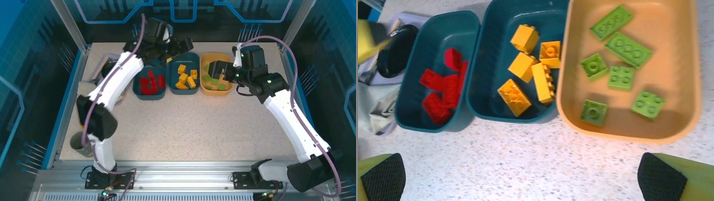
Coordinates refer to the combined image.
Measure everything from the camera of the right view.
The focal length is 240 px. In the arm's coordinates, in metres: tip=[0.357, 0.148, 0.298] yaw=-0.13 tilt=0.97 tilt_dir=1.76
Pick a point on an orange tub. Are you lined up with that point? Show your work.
Orange tub: pixel (671, 18)
Where the gripper would land if lowered vertically: (607, 182)
Error right in the picture ≈ 0.129 m
Error up in the picture ≈ 0.227 m
Picture right, in the arm's axes = (cos(yaw), sin(yaw)) = (cos(-0.13), sin(-0.13)) = (0.992, -0.130)
Picture up, in the arm's axes = (-sin(yaw), cos(yaw)) = (0.130, 0.992)
Move = error right × picture right + error up × picture up = 0.129 × (0.992, -0.130) + 0.227 × (0.130, 0.992) = (0.157, 0.208) m
Target = tip + move = (0.357, 0.148) + (0.157, 0.208) = (0.514, 0.356) m
Length of the move = √(0.157² + 0.208²) = 0.261 m
Lined up (within 0.02 m)? 0.261 ≥ 0.02, so no
